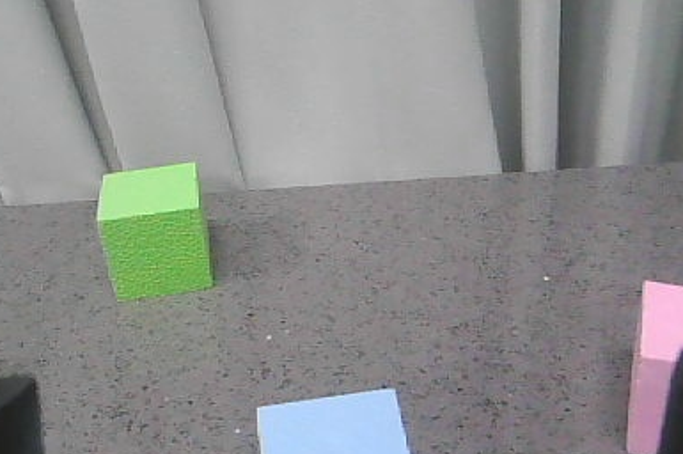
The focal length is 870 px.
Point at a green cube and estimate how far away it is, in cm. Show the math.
Location: (153, 220)
Opposite edges: (144, 168), (162, 293)
Apparent size = sqrt((162 - 144)^2 + (293 - 168)^2) = 126 px
Real size: about 8.1 cm
Distance from the camera = focal length * real size / apparent size = 870 * 8.1 / 126 = 55.9 cm
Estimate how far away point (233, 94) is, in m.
0.638
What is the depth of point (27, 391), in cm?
9.0
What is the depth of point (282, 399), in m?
0.459
